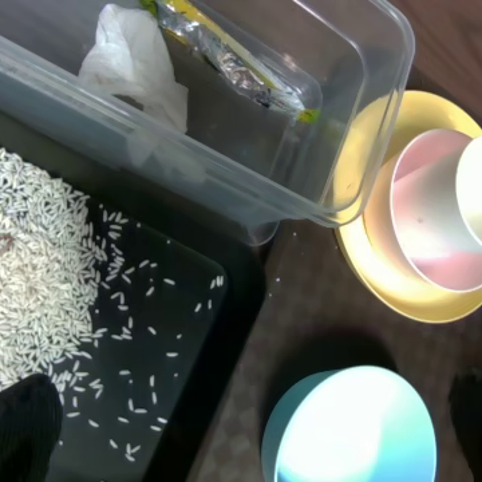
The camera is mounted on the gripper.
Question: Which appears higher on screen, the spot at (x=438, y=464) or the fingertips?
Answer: The fingertips.

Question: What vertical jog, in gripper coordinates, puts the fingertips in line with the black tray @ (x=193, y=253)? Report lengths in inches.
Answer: 2.3 inches down.

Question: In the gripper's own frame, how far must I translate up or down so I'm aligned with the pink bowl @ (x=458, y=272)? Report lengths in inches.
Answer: 3.3 inches down.

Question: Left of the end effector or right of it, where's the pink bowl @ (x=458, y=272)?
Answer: Right.

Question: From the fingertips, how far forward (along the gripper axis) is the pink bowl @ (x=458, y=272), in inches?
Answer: 7.8 inches.

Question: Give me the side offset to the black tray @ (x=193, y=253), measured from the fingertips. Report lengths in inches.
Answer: 1.5 inches left.

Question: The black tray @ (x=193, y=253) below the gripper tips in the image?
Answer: No.

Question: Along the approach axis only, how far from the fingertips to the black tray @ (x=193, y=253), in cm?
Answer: 18.1 centimeters.

